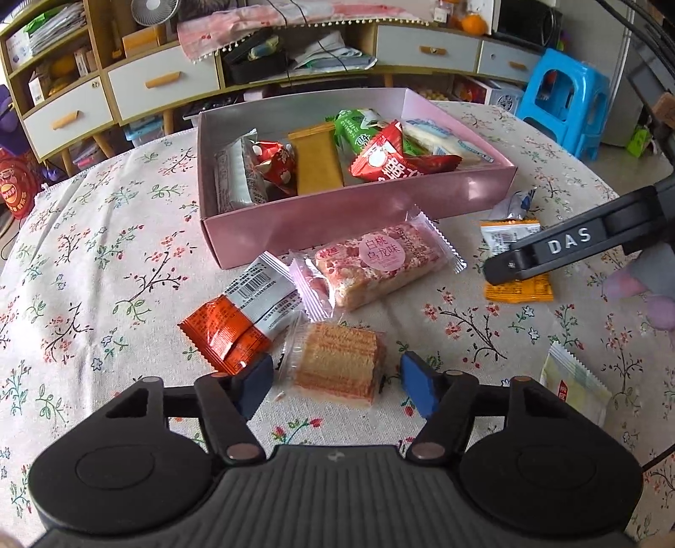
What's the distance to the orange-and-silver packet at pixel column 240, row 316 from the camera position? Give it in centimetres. Estimated at 16.7 cm.
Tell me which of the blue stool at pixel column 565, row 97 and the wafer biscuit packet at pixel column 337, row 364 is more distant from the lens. the blue stool
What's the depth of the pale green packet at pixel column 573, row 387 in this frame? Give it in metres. 0.140 m, roughly.
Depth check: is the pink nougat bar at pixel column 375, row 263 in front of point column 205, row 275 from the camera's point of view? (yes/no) Yes
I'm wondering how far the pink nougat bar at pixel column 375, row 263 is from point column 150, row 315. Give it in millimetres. Close to 146 mm.
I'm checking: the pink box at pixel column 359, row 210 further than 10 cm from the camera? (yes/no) Yes
